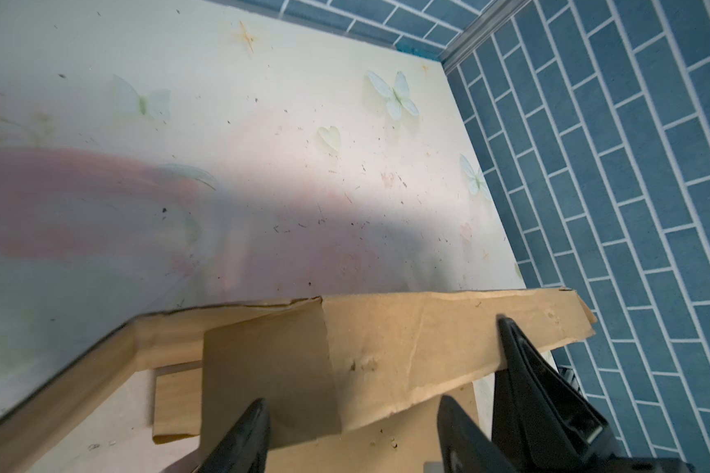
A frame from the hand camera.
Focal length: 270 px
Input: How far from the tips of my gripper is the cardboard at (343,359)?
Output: 2.2 cm
